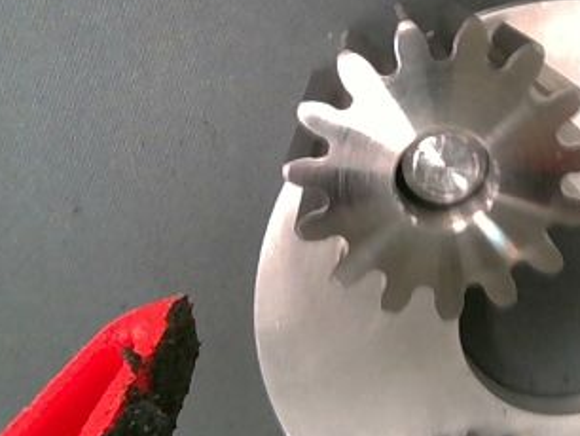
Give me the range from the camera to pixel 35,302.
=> About 0.172 m from the camera.
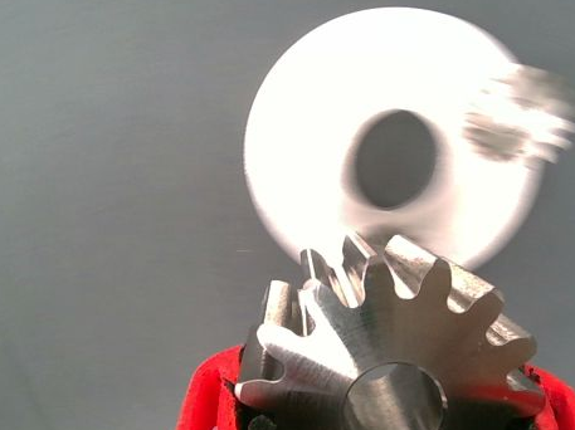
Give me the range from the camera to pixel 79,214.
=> About 0.261 m from the camera.
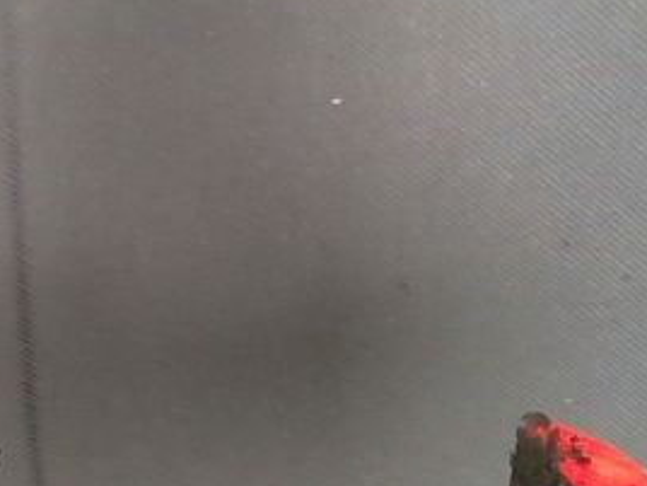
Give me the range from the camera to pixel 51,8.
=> About 0.163 m from the camera.
